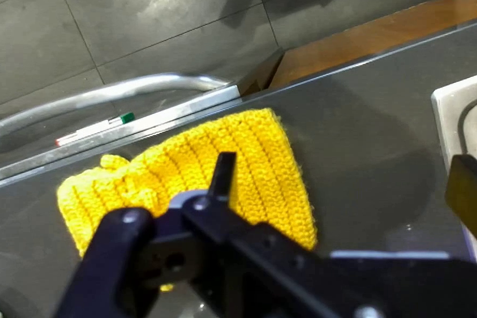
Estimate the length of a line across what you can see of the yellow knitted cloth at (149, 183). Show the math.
Physical span: about 27.4 cm
Edges: (60, 186), (301, 178)
Span in the image = sqrt((301 - 60)^2 + (186 - 178)^2) = 241 px
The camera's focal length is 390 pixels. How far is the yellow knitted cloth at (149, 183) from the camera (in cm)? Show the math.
Distance from the camera = focal length * physical span / span in the image = 390 * 27.4 / 241 = 44.3 cm
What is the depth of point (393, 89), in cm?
40.4
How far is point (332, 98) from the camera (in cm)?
41.1
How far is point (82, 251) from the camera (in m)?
0.464
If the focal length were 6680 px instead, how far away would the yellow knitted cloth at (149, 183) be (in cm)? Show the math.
Distance from the camera = focal length * physical span / span in the image = 6680 * 27.4 / 241 = 759.5 cm
